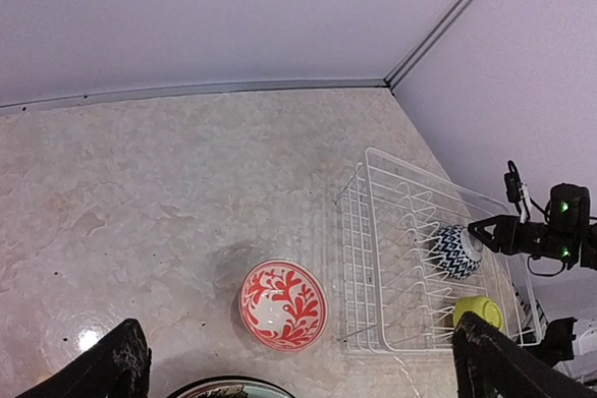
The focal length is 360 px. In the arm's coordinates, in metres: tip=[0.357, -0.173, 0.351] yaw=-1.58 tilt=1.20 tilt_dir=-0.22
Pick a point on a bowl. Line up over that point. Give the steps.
Bowl: at (283, 303)
Going straight down, the gripper lands at: (158, 383)
Offset right in the image ~ 0.147 m
Offset up in the image ~ 0.120 m
Image right, in the arm's axes = (cos(yaw), sin(yaw)) = (cos(-1.58), sin(-1.58)) = (-0.009, -1.000)
Image up, in the arm's axes = (-sin(yaw), cos(yaw)) = (1.000, -0.009)
Move = offset right * image right + offset up * image up = 0.147 * (-0.009, -1.000) + 0.120 * (1.000, -0.009) = (0.119, -0.148) m
Target = tip + move = (0.357, -0.173) + (0.119, -0.148) = (0.476, -0.321) m
Distance to move = sqrt(0.119**2 + (-0.148)**2) = 0.190 m
Lined up already (within 0.02 m)? 0.190 >= 0.02, so no
